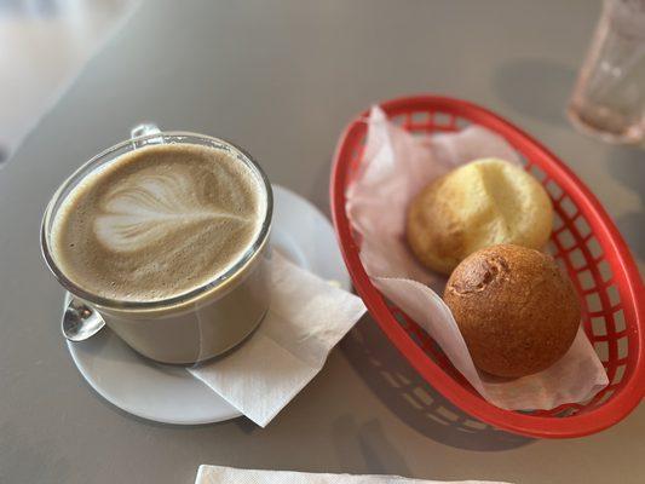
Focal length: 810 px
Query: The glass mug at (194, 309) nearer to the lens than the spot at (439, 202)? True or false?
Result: true
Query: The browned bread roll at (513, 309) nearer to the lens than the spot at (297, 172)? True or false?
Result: true
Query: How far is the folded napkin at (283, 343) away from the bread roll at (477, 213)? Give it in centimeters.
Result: 12.3
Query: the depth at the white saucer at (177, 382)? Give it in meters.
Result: 0.383
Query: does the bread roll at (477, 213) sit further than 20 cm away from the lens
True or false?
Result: true
